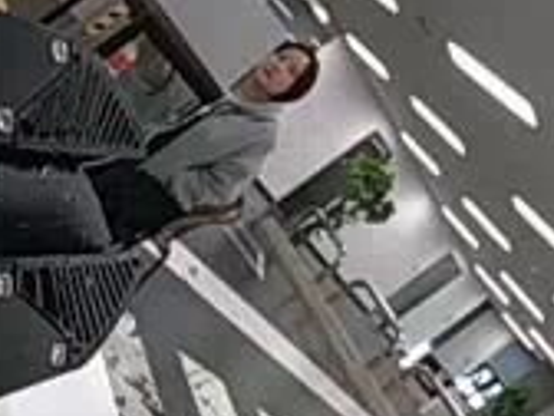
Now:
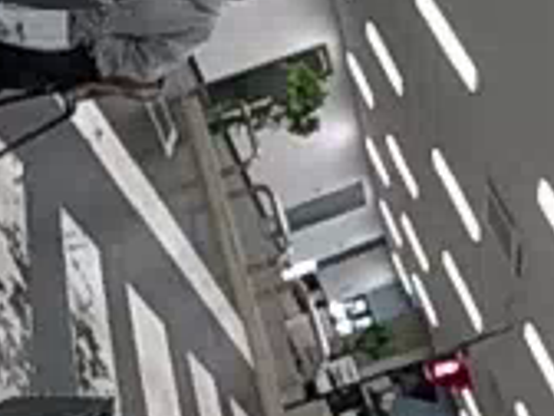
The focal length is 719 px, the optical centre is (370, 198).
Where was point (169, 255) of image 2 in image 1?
[290, 372]
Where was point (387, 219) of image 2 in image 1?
[486, 281]
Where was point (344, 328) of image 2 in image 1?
[477, 401]
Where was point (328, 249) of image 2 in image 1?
[437, 326]
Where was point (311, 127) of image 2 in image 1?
[387, 211]
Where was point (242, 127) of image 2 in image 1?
[321, 231]
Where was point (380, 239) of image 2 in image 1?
[486, 302]
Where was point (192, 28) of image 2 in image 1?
[255, 142]
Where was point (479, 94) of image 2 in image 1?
[543, 128]
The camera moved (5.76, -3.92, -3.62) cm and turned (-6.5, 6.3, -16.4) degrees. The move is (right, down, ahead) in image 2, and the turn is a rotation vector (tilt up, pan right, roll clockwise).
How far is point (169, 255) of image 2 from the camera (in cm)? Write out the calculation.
Match in image 1: (290, 372)
Lens distortion: small
Corrected for the turn = (290, 372) rotated by (6.5, -6.3, 16.4) degrees = (177, 251)
Shift in x = 177 - 169 = 8 px, too small to triangulate
Estimated depth ≈ 519.1 cm
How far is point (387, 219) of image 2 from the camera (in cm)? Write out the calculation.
Match in image 1: (486, 281)
Lens distortion: small
Corrected for the turn = (486, 281) rotated by (6.5, -6.3, 16.4) degrees = (390, 217)
Shift in x = 390 - 387 = 3 px, too small to triangulate
Estimated depth ≈ 832.7 cm
